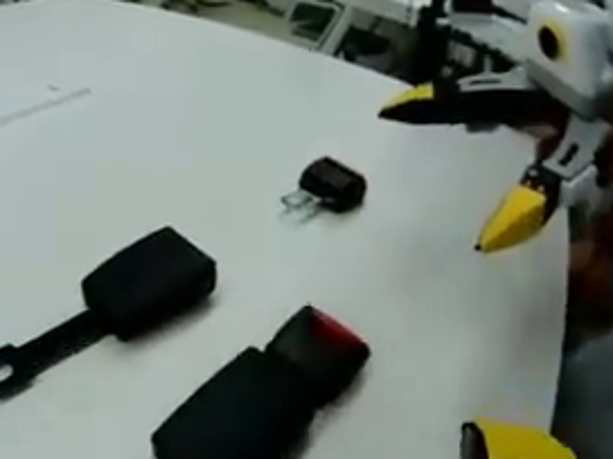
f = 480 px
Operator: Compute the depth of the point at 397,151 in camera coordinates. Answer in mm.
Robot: 539 mm.
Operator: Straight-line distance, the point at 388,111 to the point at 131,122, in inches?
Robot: 10.9 in.
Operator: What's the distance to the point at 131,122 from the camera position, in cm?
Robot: 46.6 cm.
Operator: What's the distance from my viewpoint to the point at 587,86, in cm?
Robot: 26.1 cm.
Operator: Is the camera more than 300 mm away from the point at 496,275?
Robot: Yes.
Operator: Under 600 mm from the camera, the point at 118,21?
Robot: No.
